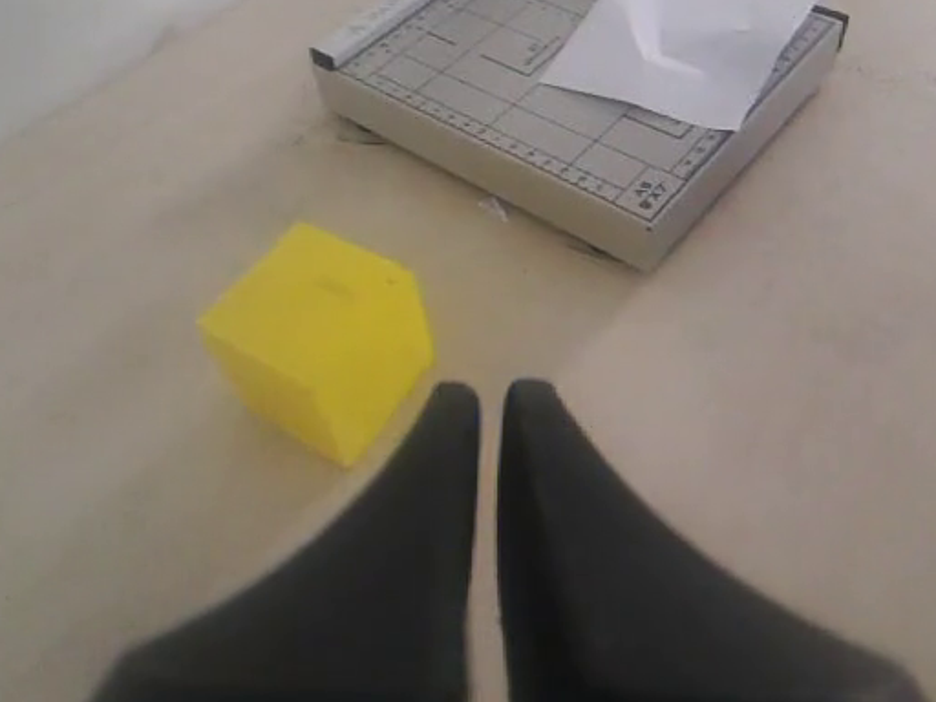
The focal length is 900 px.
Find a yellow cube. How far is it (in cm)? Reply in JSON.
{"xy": [317, 337], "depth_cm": 34.3}
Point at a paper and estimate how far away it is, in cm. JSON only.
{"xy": [679, 42], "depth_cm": 46.9}
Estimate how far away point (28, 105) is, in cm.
55.7
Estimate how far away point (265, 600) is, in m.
0.065
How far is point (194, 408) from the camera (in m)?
0.400
